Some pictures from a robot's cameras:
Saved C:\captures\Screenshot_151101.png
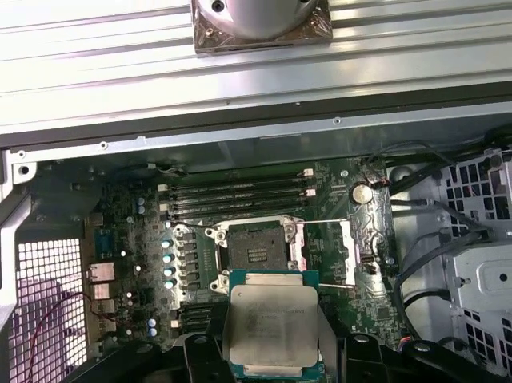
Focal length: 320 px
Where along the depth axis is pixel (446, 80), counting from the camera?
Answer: 14.1 inches
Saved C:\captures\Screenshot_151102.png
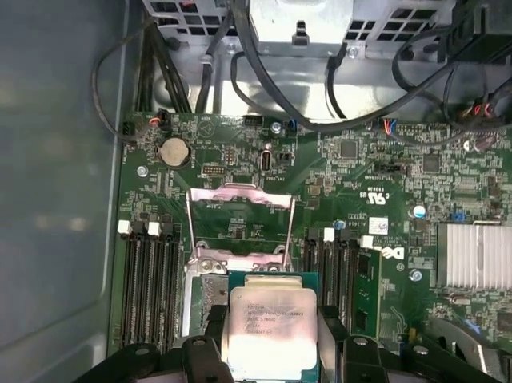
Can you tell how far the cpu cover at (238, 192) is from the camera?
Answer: 8.8 inches
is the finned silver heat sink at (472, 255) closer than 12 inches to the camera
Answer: yes
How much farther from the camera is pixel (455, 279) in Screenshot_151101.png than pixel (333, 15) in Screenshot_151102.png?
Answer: 3.8 inches
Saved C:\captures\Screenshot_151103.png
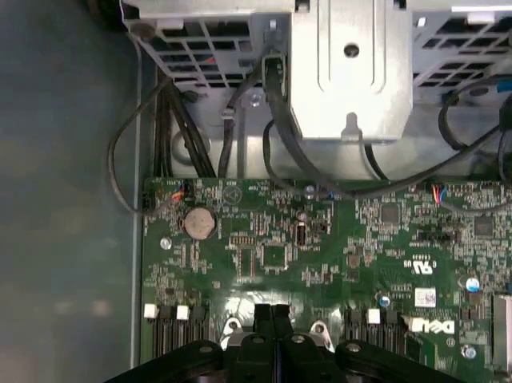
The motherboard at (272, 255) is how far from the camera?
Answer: 8.1 inches
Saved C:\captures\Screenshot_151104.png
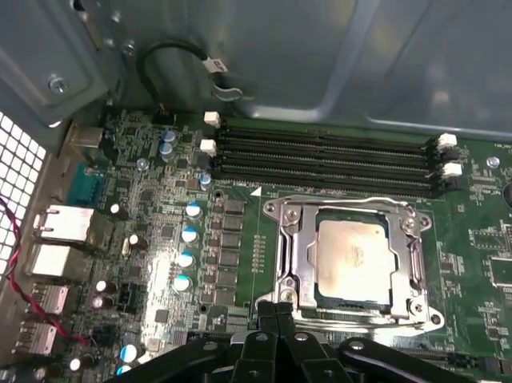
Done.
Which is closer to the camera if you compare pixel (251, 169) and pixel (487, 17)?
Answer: pixel (487, 17)
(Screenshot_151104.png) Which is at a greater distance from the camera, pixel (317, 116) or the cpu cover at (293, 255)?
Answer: pixel (317, 116)
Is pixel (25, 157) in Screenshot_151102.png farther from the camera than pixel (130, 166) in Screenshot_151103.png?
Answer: no
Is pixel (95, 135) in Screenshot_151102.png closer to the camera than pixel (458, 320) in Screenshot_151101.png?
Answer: yes
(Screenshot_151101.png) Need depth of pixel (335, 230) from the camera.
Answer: 12.9 inches
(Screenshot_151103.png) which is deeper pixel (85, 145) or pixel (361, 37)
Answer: pixel (85, 145)
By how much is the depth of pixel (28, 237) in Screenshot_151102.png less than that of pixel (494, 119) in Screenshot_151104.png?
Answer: 2.1 inches
